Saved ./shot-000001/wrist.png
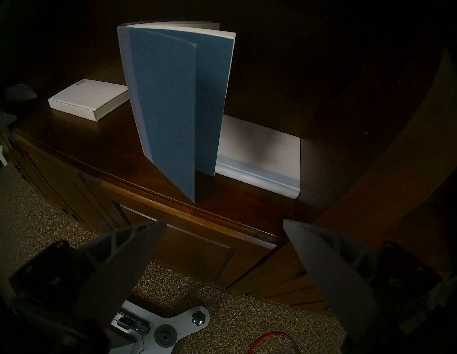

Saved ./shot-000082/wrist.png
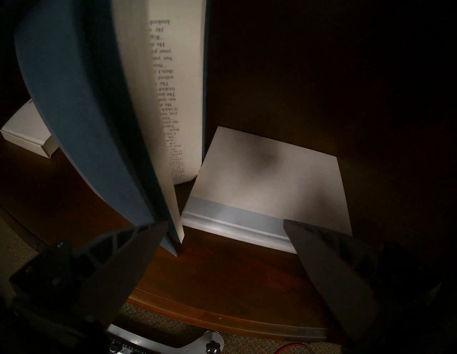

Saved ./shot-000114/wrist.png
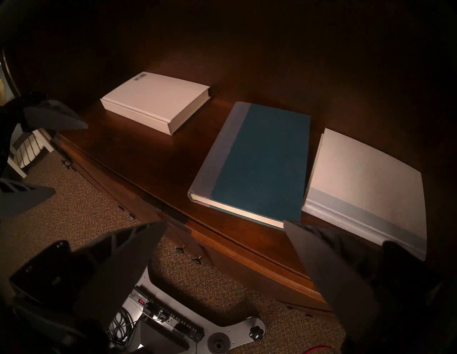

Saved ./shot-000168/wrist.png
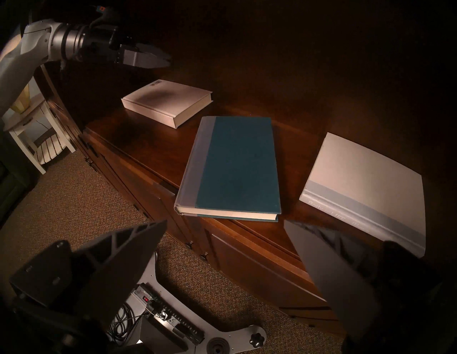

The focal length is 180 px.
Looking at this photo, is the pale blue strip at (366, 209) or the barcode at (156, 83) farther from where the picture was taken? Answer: barcode
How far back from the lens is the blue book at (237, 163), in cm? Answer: 30.8
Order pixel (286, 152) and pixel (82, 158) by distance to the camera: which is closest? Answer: pixel (286, 152)
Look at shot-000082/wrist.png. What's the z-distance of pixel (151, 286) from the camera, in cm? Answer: 18.3
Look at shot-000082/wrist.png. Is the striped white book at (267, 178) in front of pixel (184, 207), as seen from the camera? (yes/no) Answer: no
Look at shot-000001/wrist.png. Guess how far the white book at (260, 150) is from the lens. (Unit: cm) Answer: 39.2
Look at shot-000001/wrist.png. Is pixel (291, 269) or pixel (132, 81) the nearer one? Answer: pixel (132, 81)
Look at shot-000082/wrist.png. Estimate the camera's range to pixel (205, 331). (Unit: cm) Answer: 66.9
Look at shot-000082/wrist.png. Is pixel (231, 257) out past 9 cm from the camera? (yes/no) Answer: yes
